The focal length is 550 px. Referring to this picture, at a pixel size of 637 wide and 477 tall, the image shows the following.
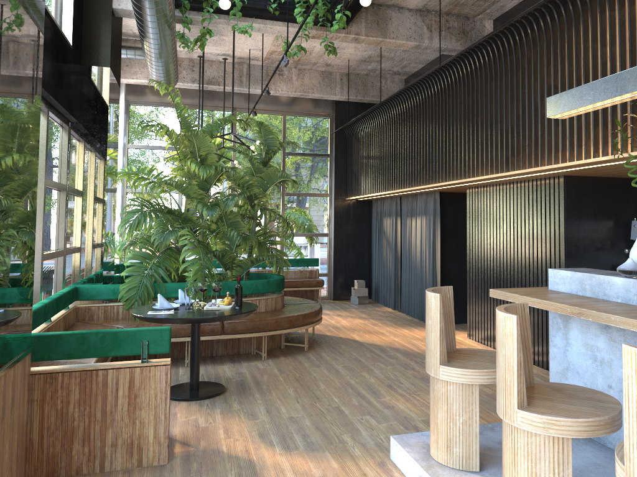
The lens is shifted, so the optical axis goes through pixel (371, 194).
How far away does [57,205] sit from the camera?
231 inches

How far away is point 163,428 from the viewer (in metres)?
3.47

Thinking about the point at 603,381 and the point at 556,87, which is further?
the point at 556,87

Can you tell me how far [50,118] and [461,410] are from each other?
480 centimetres

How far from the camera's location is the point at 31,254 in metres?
3.24

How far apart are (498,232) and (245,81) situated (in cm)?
568

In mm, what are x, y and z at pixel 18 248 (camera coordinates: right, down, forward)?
(-1912, 296, 2998)

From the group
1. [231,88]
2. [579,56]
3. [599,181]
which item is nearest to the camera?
[579,56]

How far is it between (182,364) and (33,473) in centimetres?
272

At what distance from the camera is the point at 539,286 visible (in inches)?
233

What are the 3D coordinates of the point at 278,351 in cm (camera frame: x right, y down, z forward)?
(-110, 187, 659)

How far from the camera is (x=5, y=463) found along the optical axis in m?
2.85

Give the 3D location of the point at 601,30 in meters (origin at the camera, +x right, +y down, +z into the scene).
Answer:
(1.84, -1.31, 4.41)

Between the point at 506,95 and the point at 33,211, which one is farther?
the point at 506,95

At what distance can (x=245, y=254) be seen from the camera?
35.3 ft

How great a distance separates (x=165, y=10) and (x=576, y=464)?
505cm

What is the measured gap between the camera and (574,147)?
4754mm

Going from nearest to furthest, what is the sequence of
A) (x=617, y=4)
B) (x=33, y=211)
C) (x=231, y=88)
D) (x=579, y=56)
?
(x=33, y=211) → (x=617, y=4) → (x=579, y=56) → (x=231, y=88)

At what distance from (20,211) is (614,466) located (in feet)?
11.8

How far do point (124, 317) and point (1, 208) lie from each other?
146 inches

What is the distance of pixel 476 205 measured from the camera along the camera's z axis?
7250 millimetres

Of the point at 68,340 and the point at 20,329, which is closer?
the point at 20,329

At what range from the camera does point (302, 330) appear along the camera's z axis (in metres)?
7.87
